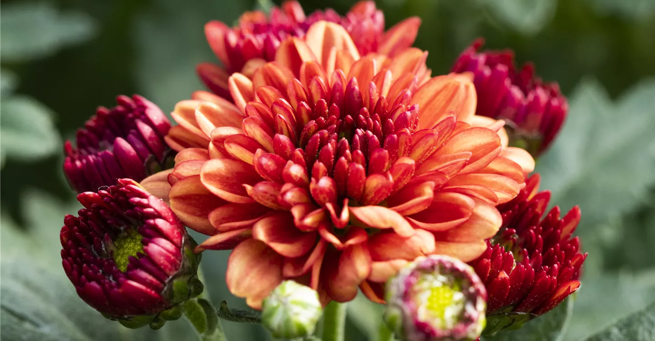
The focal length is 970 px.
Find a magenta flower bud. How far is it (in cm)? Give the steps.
Pixel: (129, 256)
Endpoints: (82, 193), (177, 317)
Size in pixels = √((177 − 82)² + (317 − 193)²) = 156 px
Real size ≈ 2.5 cm
Depth = focal length × real size / size in pixels = 970 × 2.5 / 156 = 15.5 cm
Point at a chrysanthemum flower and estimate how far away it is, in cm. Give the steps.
Pixel: (341, 170)
Endpoints: (173, 183), (527, 154)
Size in pixels = √((527 − 173)² + (183 − 154)²) = 355 px
Real size ≈ 5.6 cm
Depth = focal length × real size / size in pixels = 970 × 5.6 / 355 = 15.3 cm
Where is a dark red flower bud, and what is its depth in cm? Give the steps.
Pixel: (529, 259)
Endpoints: (507, 327), (549, 192)
Size in pixels = √((549 − 507)² + (327 − 192)²) = 141 px
Real size ≈ 2.3 cm
Depth = focal length × real size / size in pixels = 970 × 2.3 / 141 = 15.8 cm
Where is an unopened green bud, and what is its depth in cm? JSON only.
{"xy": [291, 310], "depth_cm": 14.1}
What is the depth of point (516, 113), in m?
0.20
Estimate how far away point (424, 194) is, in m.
0.15
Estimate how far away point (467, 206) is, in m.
0.15
